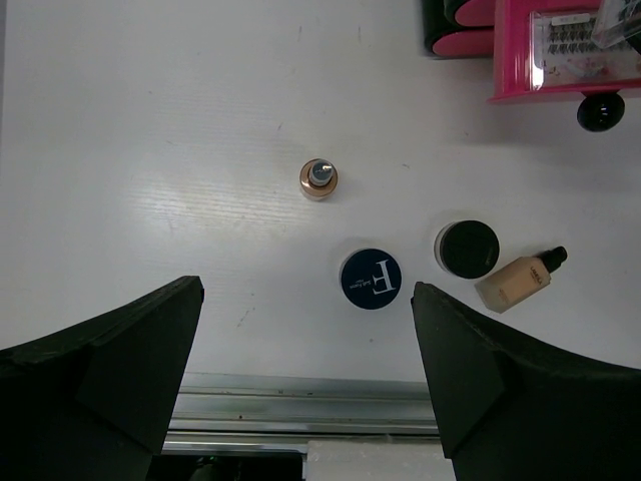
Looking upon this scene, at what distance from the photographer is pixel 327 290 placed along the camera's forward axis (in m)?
0.43

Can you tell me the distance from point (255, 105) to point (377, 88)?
132 mm

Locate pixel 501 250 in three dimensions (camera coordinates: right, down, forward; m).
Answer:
(0.202, 0.007, 0.438)

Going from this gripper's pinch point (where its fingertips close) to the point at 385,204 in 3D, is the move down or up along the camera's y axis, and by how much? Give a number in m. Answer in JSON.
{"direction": "up", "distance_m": 0.059}

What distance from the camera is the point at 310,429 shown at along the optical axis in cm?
44.1

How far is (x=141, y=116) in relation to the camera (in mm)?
412

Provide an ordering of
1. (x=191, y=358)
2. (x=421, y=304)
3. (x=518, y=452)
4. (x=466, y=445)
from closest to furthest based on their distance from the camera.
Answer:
(x=518, y=452) → (x=466, y=445) → (x=421, y=304) → (x=191, y=358)

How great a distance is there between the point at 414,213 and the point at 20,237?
419mm

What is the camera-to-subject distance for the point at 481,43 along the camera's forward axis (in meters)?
0.39

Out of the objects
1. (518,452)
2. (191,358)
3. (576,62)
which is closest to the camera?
(518,452)

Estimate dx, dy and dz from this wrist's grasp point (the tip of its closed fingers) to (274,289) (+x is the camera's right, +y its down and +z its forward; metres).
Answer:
(-0.043, 0.032, 0.276)

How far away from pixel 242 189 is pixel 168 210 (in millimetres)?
82

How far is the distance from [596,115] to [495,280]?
184 millimetres

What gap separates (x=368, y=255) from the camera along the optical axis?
0.41 meters

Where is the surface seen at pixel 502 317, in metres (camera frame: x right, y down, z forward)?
(0.204, 0.082, 0.440)

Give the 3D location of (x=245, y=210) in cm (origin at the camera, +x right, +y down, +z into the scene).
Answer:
(-8.0, -3.5, 42.1)

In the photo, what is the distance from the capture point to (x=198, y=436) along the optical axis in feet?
1.42

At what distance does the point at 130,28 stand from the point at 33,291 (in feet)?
0.97

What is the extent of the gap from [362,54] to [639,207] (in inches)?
14.16

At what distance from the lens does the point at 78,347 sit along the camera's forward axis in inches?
3.13

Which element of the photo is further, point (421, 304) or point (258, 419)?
point (258, 419)

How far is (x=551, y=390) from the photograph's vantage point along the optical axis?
2.40 inches

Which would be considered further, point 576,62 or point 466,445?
point 576,62

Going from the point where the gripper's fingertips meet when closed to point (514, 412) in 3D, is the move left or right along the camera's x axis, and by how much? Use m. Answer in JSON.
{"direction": "right", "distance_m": 0.042}

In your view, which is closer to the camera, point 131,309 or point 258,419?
point 131,309

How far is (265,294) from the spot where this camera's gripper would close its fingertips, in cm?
28.3

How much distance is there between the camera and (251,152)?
42.0 cm
